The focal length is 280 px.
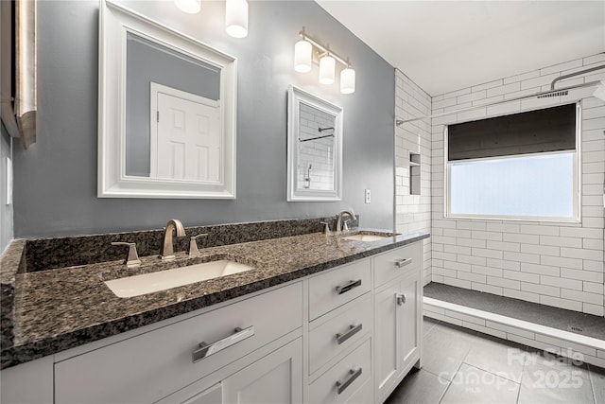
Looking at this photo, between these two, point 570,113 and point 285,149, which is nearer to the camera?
point 285,149

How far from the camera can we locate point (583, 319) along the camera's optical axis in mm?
2402

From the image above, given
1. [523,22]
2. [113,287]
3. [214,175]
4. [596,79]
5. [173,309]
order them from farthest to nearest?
[596,79] → [523,22] → [214,175] → [113,287] → [173,309]

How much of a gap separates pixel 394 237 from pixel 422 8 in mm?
1601

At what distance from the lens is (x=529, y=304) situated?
2768 mm

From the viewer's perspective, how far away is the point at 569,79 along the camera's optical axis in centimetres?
265

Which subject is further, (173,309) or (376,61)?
(376,61)

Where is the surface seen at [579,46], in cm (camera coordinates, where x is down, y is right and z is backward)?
(-134, 240, -239)

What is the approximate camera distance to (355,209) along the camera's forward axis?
226 cm

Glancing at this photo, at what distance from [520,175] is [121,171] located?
142 inches

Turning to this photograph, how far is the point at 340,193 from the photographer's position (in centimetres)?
210

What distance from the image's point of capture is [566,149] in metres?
2.68

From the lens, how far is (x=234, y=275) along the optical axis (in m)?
0.82

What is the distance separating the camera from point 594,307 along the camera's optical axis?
250 centimetres

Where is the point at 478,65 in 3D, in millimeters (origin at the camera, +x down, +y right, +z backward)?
(-1347, 1745, -2727)

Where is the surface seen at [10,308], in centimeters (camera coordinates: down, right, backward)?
(17, -46, -43)

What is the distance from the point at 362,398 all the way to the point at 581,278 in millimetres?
2690

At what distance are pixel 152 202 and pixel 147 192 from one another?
5 centimetres

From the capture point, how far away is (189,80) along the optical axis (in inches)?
49.1

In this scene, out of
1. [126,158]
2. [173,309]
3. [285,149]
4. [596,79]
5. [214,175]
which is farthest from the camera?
[596,79]

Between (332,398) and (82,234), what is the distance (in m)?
1.11

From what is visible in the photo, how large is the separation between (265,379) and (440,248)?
10.6 ft

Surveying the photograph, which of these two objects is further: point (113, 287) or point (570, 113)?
point (570, 113)
